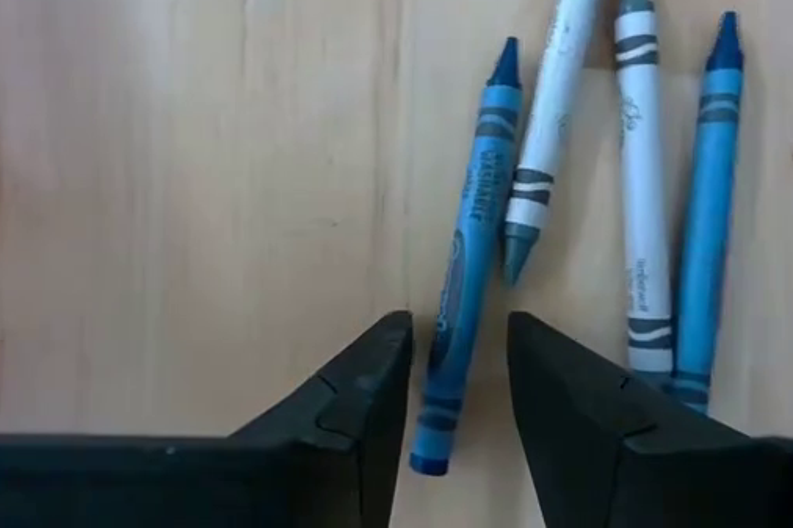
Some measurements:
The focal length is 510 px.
What length does the blue crayon at (491, 166) have? Answer in millimeters. Answer in JSON.
Answer:
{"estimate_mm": 91}
